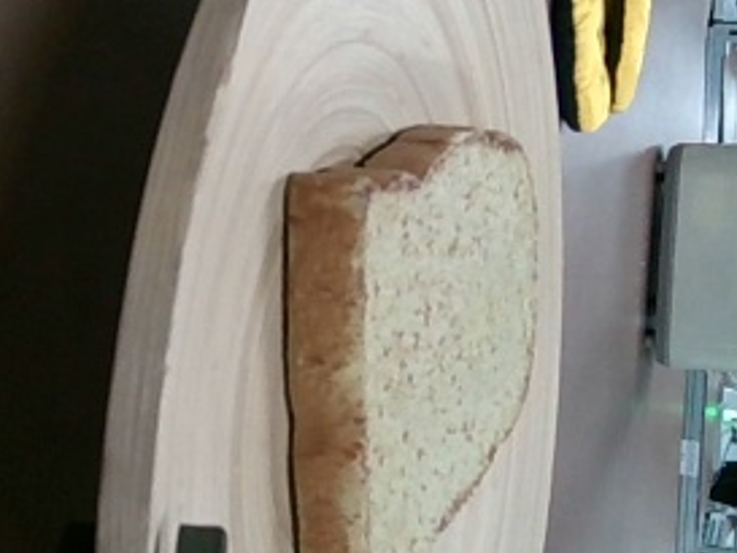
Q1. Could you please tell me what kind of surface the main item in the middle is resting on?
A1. A pale, wood-grained surface

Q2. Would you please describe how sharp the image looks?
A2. The image looks rather soft and slightly blurry, with little fine detail.

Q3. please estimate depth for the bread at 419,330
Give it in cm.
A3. around 27 cm

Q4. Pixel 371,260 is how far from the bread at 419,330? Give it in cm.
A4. around 4 cm

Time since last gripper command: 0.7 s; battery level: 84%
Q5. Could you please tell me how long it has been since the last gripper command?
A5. It has been 0.7 s since the last gripper command.

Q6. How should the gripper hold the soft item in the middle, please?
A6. Gently, without squeezing it

